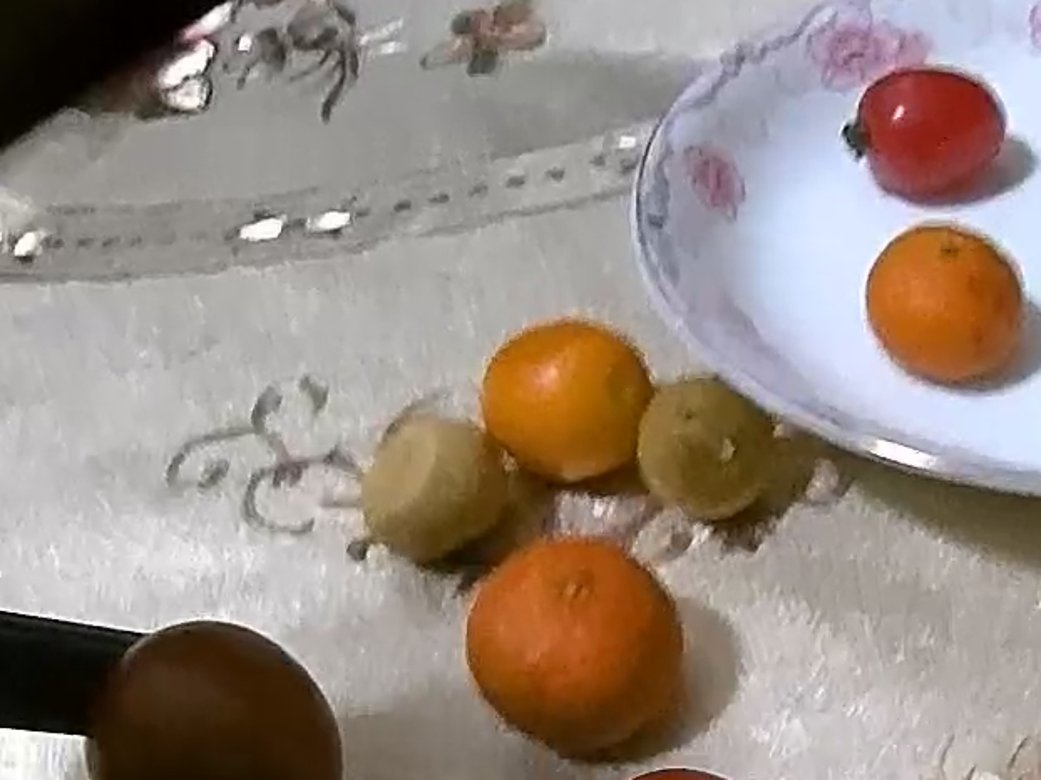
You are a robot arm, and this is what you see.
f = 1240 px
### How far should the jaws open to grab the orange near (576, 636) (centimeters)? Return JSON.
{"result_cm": 3.3}

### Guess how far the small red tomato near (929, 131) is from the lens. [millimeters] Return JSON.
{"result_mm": 257}

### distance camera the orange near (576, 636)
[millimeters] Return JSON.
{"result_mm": 191}

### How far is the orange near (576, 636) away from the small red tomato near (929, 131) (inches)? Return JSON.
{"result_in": 5.6}

